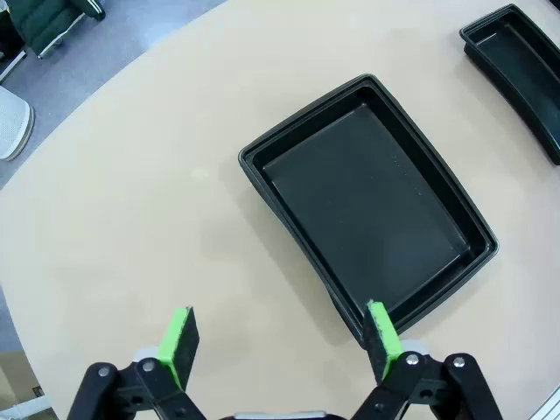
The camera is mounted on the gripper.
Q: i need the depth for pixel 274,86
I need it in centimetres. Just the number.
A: 29.5
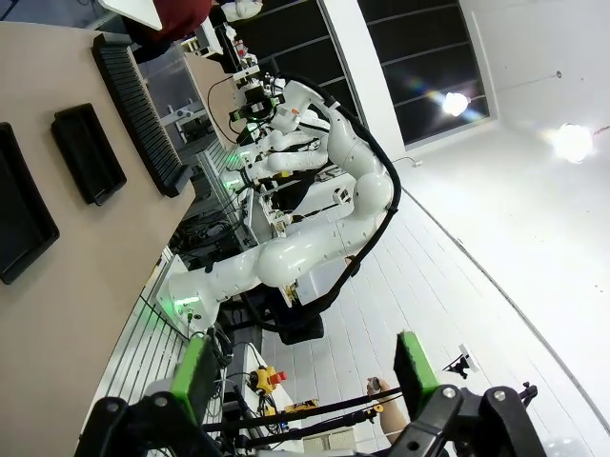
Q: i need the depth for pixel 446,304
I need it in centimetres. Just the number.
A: 250.4
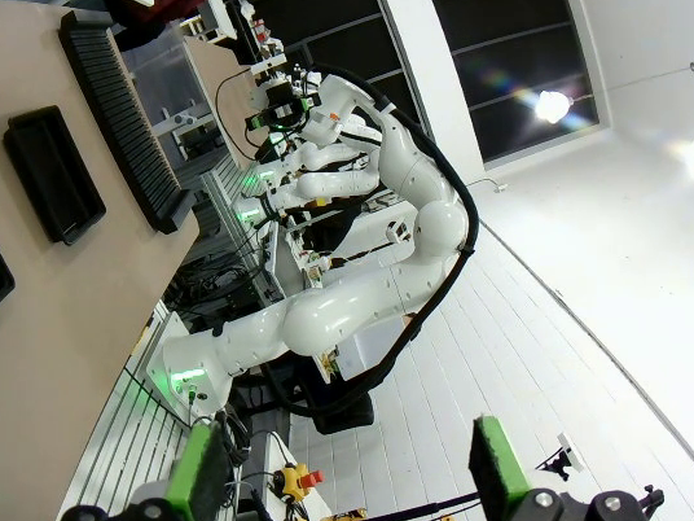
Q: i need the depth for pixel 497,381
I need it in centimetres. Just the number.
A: 261.1
